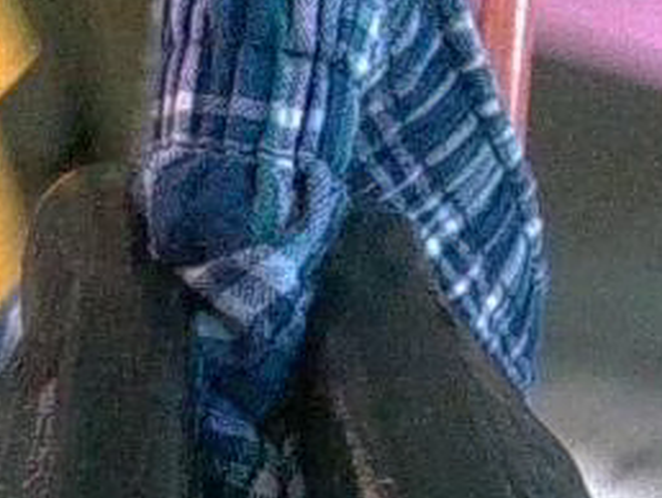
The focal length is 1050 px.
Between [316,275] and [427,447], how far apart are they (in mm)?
17

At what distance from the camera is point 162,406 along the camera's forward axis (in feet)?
0.209

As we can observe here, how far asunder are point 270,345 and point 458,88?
4.4 cm

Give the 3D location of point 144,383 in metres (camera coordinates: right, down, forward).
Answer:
(-0.012, 0.008, 0.064)

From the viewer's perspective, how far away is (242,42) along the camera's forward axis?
0.072 m

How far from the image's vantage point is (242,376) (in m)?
0.073

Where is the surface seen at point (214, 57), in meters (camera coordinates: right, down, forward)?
(-0.008, -0.013, 0.072)

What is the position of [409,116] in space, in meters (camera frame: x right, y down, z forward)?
(0.007, -0.013, 0.104)

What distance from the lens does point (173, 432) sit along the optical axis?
0.063 m

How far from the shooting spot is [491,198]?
0.122m

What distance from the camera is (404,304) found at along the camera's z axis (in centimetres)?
7.4

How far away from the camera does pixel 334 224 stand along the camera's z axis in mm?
79

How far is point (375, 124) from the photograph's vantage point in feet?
0.329

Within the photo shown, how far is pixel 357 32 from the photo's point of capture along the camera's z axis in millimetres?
75
